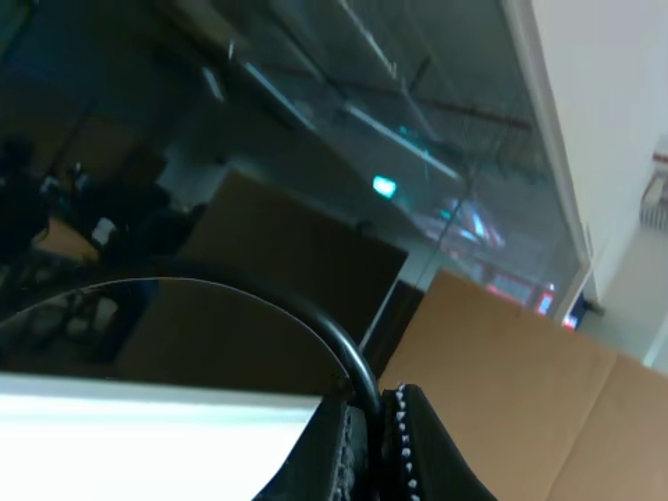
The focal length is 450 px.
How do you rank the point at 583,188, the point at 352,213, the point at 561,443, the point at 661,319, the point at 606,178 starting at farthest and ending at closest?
1. the point at 661,319
2. the point at 606,178
3. the point at 583,188
4. the point at 352,213
5. the point at 561,443

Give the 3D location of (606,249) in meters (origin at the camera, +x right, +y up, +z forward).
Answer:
(1.638, 0.004, 2.573)

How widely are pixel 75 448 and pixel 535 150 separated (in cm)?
164.7

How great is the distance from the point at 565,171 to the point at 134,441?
57.74 inches

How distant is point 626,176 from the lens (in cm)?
224.9

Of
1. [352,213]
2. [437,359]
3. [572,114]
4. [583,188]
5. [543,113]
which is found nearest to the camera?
[437,359]

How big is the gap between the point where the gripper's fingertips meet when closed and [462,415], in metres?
0.920

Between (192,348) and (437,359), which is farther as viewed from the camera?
(437,359)

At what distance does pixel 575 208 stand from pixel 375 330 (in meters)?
1.163

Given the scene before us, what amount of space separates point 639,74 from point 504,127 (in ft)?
2.338

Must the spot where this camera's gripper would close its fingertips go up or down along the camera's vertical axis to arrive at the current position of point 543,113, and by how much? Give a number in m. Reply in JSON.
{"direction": "up", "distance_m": 0.419}

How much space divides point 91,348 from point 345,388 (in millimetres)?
653

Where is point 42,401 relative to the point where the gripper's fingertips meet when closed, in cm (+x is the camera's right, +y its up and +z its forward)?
(-32.1, -12.9, 42.0)

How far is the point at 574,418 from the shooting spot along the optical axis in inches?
31.99

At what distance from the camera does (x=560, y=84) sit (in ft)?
3.742

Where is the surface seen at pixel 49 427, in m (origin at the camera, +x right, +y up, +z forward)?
(-0.312, -0.196, 0.525)

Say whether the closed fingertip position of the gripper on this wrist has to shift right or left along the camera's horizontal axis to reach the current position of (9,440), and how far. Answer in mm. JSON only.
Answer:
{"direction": "left", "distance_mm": 343}

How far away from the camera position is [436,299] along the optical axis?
1.018 m

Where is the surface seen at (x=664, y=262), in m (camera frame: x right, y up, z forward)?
(2.369, -0.085, 3.014)

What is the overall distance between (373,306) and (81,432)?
2.480 ft

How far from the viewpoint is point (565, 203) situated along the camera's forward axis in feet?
5.734

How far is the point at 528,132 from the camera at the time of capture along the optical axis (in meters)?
1.533

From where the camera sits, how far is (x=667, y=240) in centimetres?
303.2

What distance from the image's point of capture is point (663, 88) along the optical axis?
2.103 m

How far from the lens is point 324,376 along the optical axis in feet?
3.399

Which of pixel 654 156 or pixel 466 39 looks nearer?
pixel 466 39

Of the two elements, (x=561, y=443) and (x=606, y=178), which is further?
(x=606, y=178)
